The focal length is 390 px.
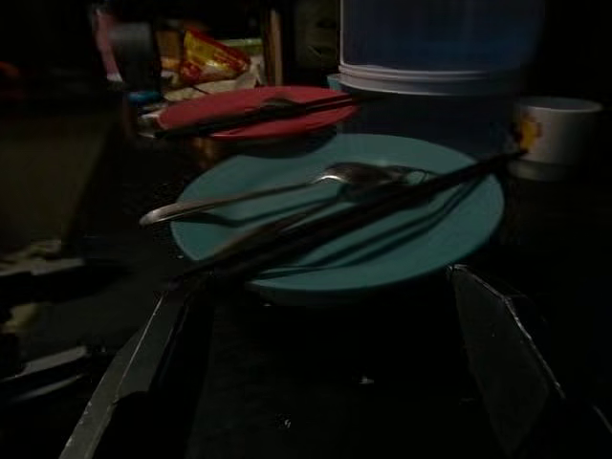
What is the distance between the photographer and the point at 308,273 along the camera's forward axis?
0.604ft

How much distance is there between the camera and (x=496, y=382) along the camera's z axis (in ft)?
0.275

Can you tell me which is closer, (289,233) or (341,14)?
(289,233)

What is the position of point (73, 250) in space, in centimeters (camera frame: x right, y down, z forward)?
(-20.2, 2.4, 33.3)

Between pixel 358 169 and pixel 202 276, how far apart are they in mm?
237

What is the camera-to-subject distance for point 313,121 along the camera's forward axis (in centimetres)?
39.9

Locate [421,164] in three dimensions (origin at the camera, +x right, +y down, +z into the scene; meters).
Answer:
(0.092, -0.047, 0.312)

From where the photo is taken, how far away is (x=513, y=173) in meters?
0.447

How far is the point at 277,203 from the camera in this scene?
0.283m

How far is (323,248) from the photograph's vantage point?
0.714 ft

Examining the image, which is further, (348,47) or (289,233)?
(348,47)

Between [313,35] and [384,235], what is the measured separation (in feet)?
2.154

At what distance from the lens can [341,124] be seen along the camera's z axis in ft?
1.315

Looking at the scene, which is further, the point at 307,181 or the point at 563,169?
the point at 563,169

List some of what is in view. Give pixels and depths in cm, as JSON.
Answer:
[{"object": "plate", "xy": [422, 249], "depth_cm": 21.4}]

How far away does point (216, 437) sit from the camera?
0.578ft

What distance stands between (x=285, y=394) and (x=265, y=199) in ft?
0.461

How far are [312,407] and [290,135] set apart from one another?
0.819ft
